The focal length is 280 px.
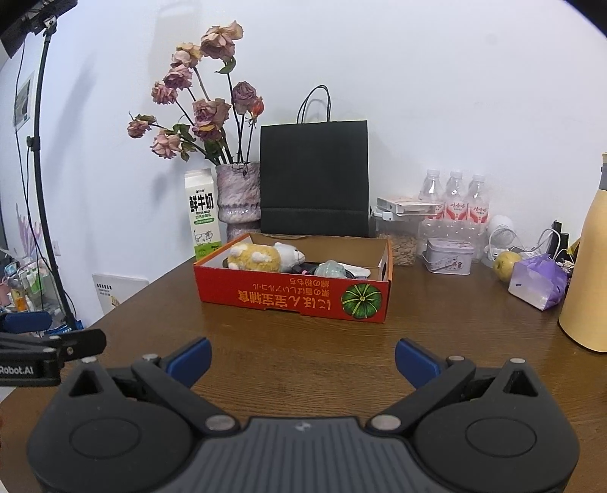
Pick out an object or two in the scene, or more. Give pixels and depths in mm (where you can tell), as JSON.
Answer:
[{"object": "purple bag", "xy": [537, 283], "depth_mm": 401}, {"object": "tall yellow flask", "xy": [588, 273]}, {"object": "yellow-green fruit", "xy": [507, 264], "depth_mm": 492}, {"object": "small tin", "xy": [450, 260], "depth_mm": 562}]

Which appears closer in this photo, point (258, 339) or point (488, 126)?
point (258, 339)

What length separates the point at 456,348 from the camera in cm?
33.9

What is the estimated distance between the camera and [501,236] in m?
0.570

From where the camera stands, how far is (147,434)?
0.149 ft

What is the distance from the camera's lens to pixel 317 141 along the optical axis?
1.869 ft

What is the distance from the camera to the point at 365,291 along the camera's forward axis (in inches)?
15.50

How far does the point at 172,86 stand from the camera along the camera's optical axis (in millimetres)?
447

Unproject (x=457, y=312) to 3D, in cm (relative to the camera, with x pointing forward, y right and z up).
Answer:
(42.5, 25.8, -6.6)

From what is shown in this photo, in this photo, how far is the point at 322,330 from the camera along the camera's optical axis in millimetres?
401

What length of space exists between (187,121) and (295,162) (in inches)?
16.58

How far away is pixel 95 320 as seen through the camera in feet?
3.960

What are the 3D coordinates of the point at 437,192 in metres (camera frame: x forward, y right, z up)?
(0.630, 0.332, 0.204)

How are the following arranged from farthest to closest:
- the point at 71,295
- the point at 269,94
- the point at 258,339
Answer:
1. the point at 71,295
2. the point at 269,94
3. the point at 258,339

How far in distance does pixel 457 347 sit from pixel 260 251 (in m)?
0.338

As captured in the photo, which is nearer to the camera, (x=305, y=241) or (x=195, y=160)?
(x=305, y=241)

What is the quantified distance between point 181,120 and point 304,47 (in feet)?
1.412

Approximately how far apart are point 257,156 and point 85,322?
138.5 centimetres
